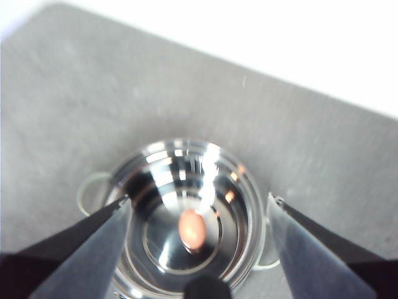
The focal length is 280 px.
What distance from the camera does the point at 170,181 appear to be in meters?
0.451

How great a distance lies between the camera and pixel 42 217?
524 millimetres

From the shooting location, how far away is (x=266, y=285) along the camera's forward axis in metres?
0.465

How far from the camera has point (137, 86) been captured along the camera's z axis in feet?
2.217

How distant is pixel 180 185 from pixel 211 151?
81 millimetres

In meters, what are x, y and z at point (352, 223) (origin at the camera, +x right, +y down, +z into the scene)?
(0.271, 0.136, 0.515)

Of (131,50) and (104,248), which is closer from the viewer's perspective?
(104,248)

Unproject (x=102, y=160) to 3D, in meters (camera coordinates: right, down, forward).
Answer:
(-0.210, 0.025, 0.580)

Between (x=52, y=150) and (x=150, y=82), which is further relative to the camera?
(x=150, y=82)

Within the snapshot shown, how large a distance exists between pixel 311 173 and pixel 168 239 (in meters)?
0.313

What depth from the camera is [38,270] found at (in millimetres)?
62

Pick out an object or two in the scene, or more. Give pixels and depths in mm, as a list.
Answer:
- reddish-brown egg (192, 228): 437 mm
- pot (186, 144): 430 mm

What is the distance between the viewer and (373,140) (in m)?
0.599

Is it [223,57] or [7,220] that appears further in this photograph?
[223,57]

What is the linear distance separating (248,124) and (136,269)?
37.5cm

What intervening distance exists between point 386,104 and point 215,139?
38.3cm

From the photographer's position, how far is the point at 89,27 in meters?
0.778

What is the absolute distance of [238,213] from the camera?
432 millimetres
